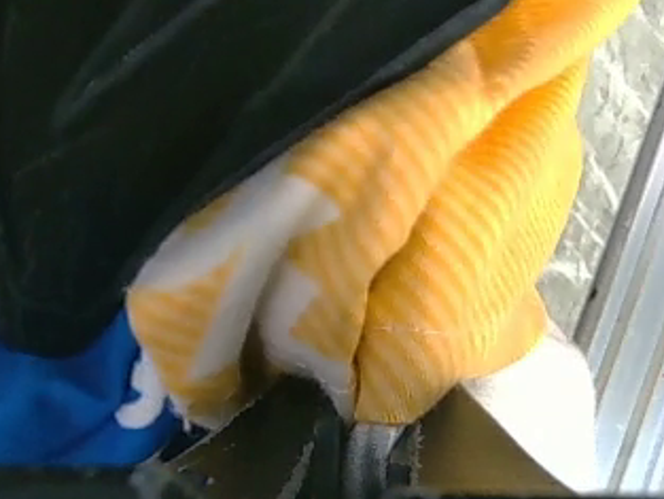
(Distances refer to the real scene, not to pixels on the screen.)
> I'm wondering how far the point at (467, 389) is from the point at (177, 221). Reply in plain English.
The distance separating the point at (177, 221) and the point at (467, 389) is roughly 4.2 cm.
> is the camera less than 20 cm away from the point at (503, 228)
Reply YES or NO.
YES.
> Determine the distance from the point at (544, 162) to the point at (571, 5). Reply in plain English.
The distance from the point at (544, 162) to the point at (571, 5) is 2.1 cm.
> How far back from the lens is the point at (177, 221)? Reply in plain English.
The point at (177, 221) is at a depth of 10.2 cm.
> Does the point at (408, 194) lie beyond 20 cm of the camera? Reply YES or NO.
NO.
